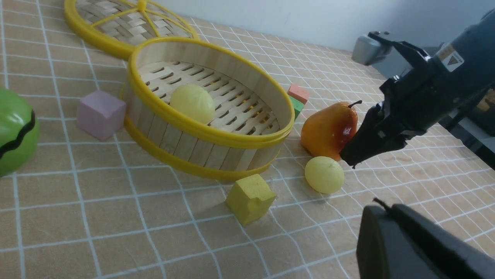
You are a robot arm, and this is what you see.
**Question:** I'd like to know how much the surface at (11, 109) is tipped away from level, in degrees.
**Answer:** 35

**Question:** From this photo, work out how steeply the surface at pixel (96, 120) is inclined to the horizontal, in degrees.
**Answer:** 88

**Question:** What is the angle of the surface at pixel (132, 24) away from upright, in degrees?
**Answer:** 77

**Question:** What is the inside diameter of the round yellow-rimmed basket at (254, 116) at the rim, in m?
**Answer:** 0.214

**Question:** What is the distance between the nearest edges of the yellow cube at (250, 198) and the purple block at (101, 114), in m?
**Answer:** 0.140

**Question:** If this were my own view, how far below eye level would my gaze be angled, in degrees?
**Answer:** 33

